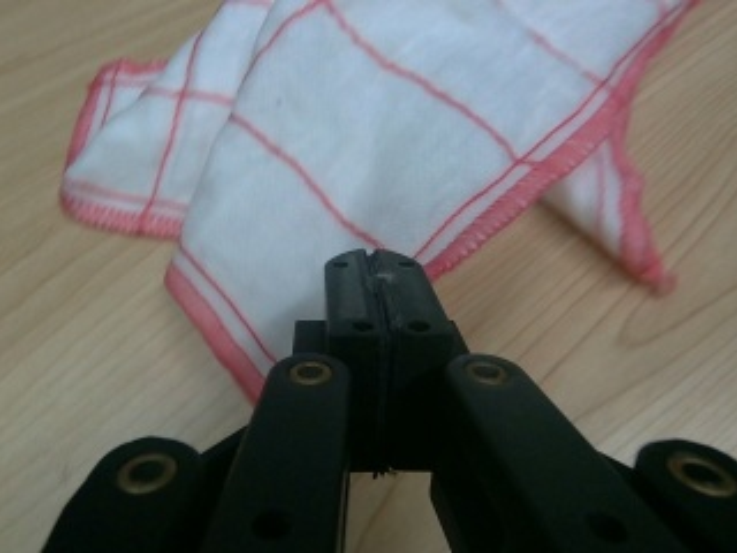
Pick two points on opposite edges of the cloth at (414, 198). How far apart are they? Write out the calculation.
True size: about 18.3 cm
Edge pixels: (63, 198), (639, 198)
Size in pixels = 639 - 63 = 576 px
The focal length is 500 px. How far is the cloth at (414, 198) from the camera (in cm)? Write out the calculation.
Distance from the camera = focal length * true size / size in pixels = 500 * 18.3 / 576 = 15.9 cm
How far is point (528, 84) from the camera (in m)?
0.16
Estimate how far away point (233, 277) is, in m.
0.14
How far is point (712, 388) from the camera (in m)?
0.12
